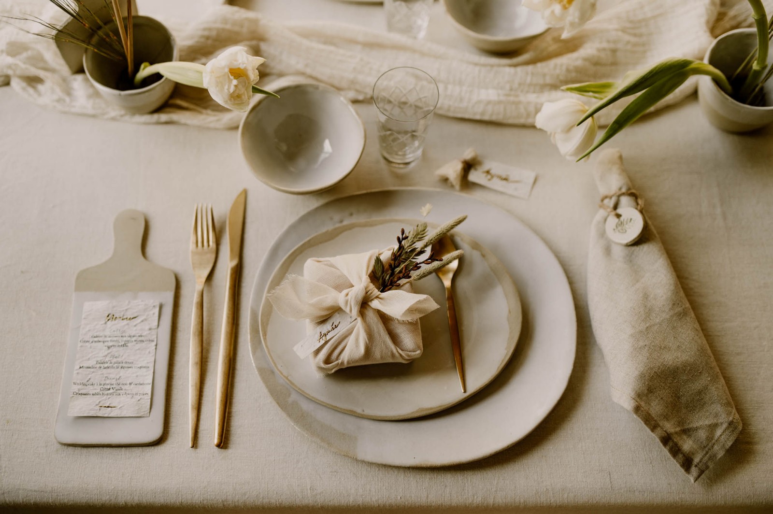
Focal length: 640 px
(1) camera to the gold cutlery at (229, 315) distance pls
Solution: 0.542 m.
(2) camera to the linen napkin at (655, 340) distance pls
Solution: 0.512 m.
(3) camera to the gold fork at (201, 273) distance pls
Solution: 0.560 m.
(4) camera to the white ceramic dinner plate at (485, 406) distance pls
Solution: 0.511 m.
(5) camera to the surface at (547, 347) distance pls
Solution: 0.531 m.
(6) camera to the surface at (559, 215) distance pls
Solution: 0.595 m.
